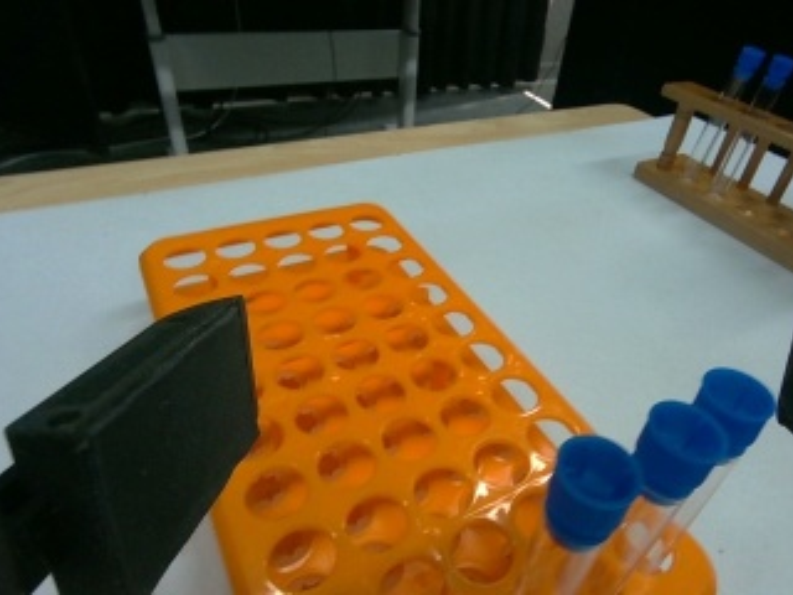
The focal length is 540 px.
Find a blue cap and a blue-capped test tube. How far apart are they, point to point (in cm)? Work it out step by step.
Blue cap: at (595, 482), depth ≈ 10.1 cm
Blue-capped test tube: at (781, 68), depth ≈ 38.5 cm
Gap across the image ≈ 28.6 cm
Depth gap = 38.5 − 10.1 = 28.4 cm
Total distance = √(gap across the image² + depth gap²) = √(28.6² + 28.4²) = 40.3 cm
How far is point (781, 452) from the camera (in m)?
0.261
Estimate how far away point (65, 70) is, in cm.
131.8
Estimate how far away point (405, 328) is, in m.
0.227
